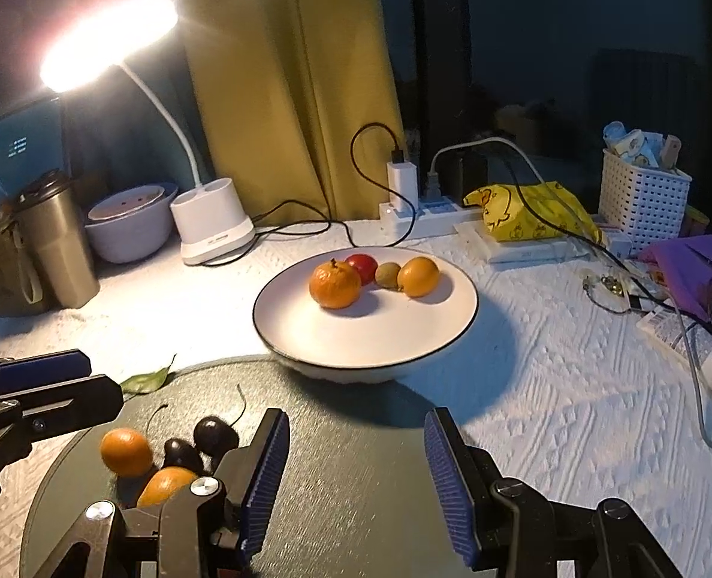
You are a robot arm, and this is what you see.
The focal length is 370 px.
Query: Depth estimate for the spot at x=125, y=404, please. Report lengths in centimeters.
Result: around 24.1cm
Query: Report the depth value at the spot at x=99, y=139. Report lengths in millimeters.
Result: around 461mm
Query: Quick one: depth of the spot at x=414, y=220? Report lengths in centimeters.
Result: around 42.9cm
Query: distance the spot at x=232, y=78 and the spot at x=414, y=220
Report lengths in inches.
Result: around 11.3in
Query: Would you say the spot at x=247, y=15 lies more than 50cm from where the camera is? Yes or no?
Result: no
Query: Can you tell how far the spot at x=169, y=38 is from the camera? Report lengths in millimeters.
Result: around 349mm
